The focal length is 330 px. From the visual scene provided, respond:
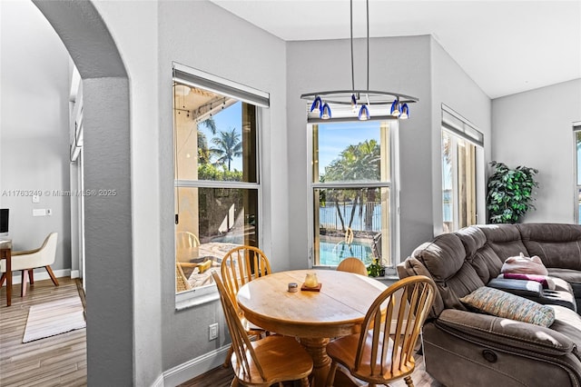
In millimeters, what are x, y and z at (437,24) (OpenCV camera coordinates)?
(1310, -1513, 2939)

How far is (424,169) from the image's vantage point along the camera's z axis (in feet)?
10.3

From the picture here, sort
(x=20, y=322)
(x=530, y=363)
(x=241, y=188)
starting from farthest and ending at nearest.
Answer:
(x=20, y=322) → (x=241, y=188) → (x=530, y=363)

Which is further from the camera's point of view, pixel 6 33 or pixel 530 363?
pixel 6 33

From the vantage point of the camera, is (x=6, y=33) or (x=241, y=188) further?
(x=6, y=33)

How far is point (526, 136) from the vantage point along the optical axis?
4.77 meters

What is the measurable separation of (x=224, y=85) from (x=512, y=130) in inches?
176

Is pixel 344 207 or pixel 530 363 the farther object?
pixel 344 207

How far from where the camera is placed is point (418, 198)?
3.14 meters

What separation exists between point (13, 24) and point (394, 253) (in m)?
6.52

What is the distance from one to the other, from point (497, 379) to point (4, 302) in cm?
531

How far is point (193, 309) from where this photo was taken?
2367 millimetres

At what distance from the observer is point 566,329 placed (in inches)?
82.2

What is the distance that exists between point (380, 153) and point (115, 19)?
2.45 meters

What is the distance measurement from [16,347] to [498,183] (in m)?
5.96

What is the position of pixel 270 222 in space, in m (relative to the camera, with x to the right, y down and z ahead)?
(-0.18, 0.26, 3.04)

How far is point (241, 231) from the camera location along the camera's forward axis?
9.71 feet

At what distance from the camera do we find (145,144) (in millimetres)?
1991

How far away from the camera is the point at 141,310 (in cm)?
191

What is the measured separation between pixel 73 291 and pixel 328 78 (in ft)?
14.7

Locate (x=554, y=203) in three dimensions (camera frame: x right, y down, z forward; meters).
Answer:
(3.62, 0.13, 4.52)

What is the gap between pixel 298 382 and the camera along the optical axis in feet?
7.36

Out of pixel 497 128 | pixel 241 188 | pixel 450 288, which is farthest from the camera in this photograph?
pixel 497 128
